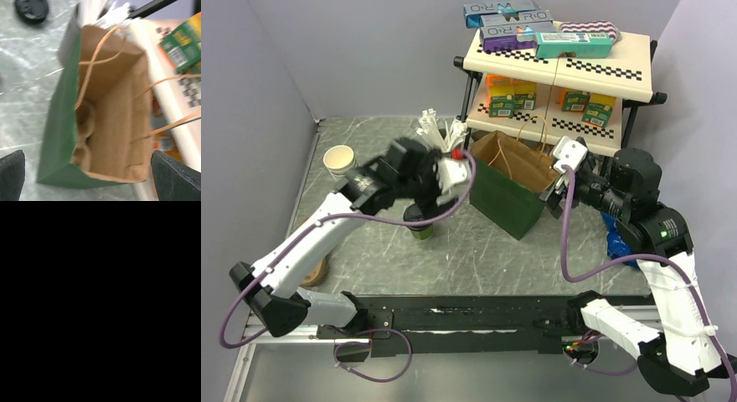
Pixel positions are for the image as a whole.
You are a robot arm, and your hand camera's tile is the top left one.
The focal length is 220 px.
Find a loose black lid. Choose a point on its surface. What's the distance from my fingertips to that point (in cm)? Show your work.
Where the fingertips would meet: pixel (88, 155), depth: about 14.9 cm
Loose black lid: pixel (32, 8), depth: about 59.1 cm
Forward = object depth - fingertip depth = 59.1 - 14.9 = 44.2 cm
Right of the fingertips: about -16.9 cm
Down from the fingertips: about -34.4 cm
Straight-line distance = sqrt(forward^2 + right^2 + down^2) = sqrt(44.2^2 + (-16.9)^2 + (-34.4)^2) = 58.5 cm
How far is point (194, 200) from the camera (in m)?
0.09
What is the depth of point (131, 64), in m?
0.39
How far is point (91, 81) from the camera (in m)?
0.46
